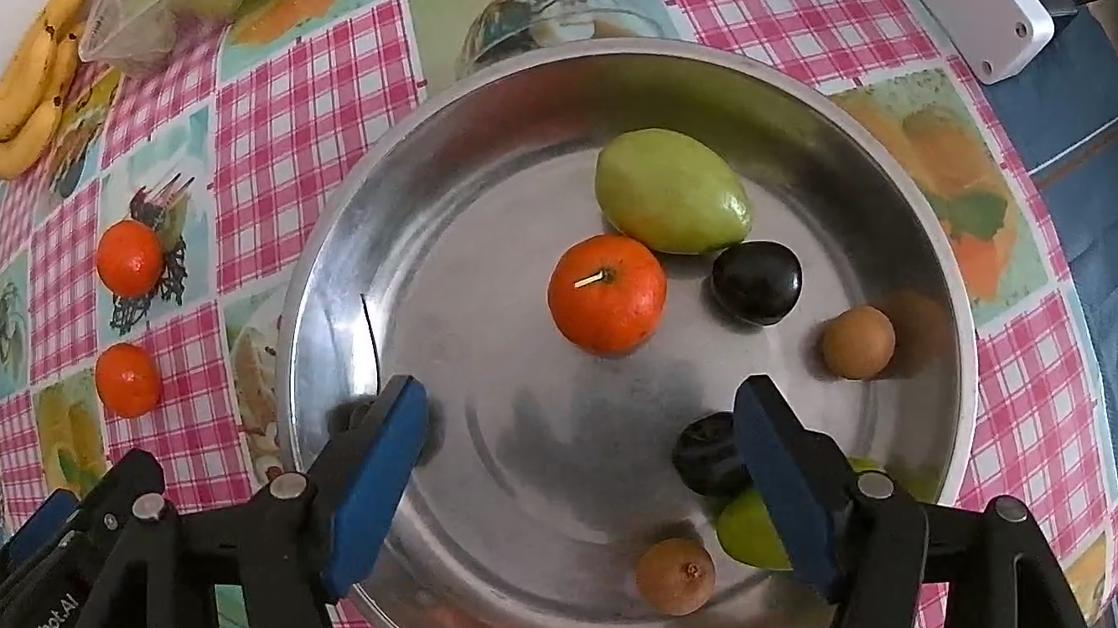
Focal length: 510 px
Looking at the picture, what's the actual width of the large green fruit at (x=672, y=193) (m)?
roughly 0.037 m
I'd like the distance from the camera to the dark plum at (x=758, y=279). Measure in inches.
roughly 5.9 in
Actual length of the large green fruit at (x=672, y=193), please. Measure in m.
roughly 0.054 m
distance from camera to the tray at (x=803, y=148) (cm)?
roughly 16.6 cm
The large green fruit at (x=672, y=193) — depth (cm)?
roughly 15.3 cm
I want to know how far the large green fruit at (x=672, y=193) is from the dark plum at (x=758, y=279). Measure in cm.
roughly 3.7 cm
